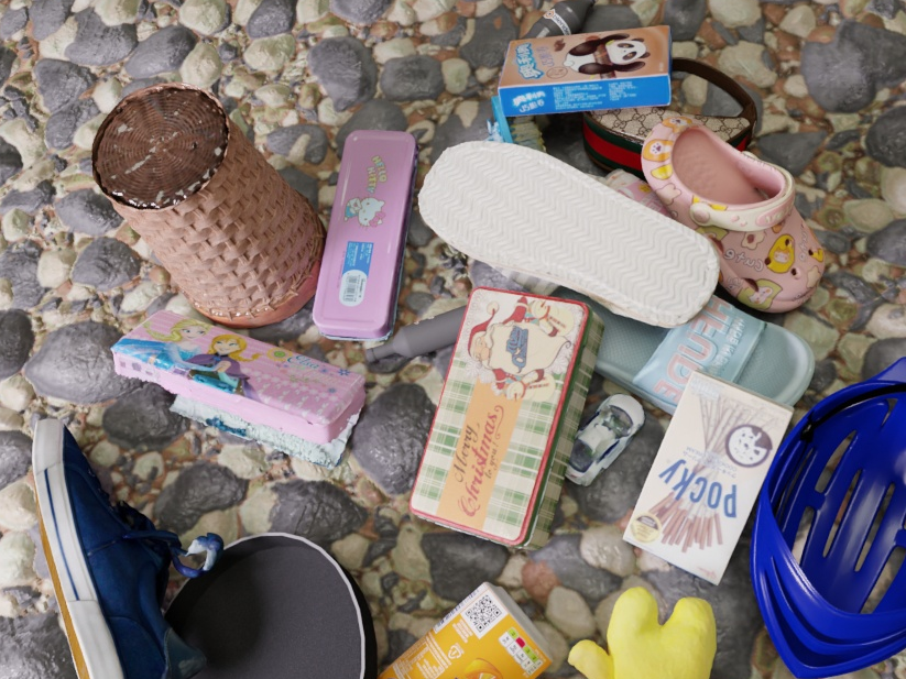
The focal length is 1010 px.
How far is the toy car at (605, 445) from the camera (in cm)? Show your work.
Edge pixels: (635, 398), (568, 480)
Physical size parallel to the image plane ≈ 8.8 cm
Size in pixels = √((635 - 568)² + (480 - 398)²) = 106 px
Distance from the camera = focal length × physical size / size in pixels = 1010 × 8.8 / 106 = 83.8 cm
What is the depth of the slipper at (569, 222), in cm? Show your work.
Edge pixels: (427, 171), (718, 283)
Physical size parallel to the image plane ≈ 26.3 cm
Size in pixels = √((718 - 427)² + (283 - 171)²) = 312 px
Distance from the camera = focal length × physical size / size in pixels = 1010 × 26.3 / 312 = 85.1 cm
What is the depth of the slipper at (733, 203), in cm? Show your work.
Edge pixels: (668, 117), (805, 302)
Physical size parallel to the image plane ≈ 18.8 cm
Size in pixels = √((805 - 668)² + (302 - 117)²) = 230 px
Distance from the camera = focal length × physical size / size in pixels = 1010 × 18.8 / 230 = 82.6 cm
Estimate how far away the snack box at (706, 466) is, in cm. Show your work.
Edge pixels: (743, 389), (669, 563)
Physical size parallel to the image plane ≈ 14.8 cm
Size in pixels = √((743 - 669)² + (563 - 389)²) = 189 px
Distance from the camera = focal length × physical size / size in pixels = 1010 × 14.8 / 189 = 79.1 cm
